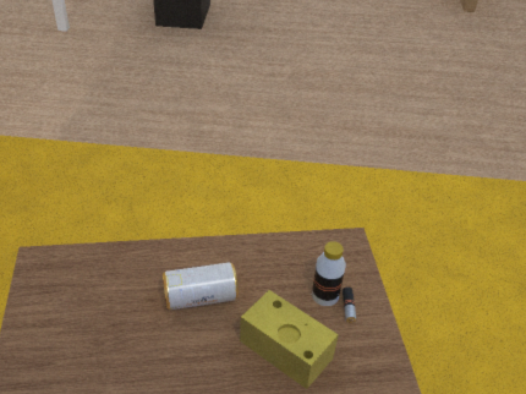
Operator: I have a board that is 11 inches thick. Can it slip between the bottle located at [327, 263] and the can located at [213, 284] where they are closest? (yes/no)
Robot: no
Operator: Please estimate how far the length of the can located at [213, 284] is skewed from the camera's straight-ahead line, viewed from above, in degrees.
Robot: 74
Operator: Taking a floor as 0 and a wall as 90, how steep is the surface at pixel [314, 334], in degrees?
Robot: 0
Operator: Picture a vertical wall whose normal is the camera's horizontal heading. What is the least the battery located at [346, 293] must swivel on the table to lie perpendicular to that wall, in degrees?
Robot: 2
